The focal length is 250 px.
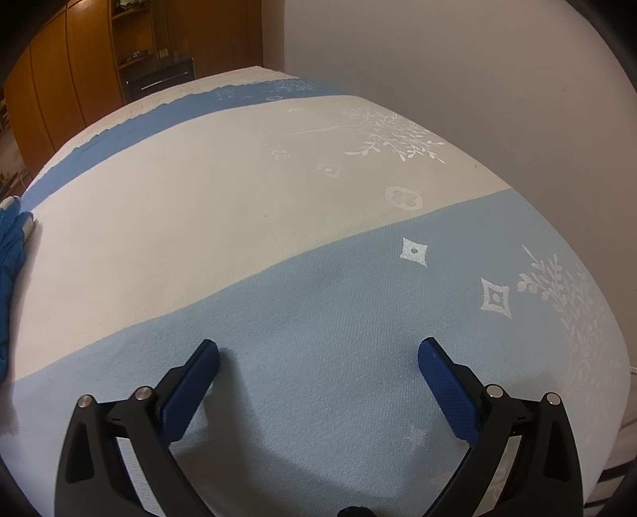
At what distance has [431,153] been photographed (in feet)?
0.817

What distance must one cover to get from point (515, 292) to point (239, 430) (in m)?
0.190

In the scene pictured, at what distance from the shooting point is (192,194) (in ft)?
0.606

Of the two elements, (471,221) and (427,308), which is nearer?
(427,308)

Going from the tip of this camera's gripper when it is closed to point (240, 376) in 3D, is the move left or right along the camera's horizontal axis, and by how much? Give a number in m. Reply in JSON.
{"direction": "left", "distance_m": 0.037}

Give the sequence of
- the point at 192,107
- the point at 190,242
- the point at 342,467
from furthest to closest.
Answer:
the point at 192,107 → the point at 190,242 → the point at 342,467

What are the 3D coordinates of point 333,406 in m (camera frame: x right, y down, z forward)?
(0.007, 0.060, 0.096)

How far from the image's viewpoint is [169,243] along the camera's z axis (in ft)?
0.498

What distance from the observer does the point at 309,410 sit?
0.311ft

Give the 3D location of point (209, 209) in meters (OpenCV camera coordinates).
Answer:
(-0.083, -0.047, 0.172)

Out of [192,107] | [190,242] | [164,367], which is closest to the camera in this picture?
[164,367]

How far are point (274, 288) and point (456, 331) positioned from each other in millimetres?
105

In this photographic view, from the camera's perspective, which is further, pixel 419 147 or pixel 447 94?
pixel 447 94

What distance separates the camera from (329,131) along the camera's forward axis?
264mm

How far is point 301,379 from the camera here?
104 millimetres

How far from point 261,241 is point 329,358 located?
84 millimetres

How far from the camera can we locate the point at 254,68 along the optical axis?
29.88 inches

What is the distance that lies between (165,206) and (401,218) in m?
0.193

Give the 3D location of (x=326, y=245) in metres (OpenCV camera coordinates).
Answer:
(0.006, -0.015, 0.152)

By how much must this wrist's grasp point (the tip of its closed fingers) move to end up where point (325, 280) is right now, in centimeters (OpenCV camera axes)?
(0.3, -3.1, 0.7)

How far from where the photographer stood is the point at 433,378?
0.092 meters

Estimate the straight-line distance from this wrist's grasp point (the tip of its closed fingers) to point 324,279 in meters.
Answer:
0.033

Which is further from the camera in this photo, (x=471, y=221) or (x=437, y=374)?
(x=471, y=221)

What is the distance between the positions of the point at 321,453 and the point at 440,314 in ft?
0.313

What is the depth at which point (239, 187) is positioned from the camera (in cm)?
18.9

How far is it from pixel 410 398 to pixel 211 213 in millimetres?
176

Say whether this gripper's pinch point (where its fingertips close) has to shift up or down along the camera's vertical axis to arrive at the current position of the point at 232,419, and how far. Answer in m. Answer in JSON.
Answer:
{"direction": "down", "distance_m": 0.031}
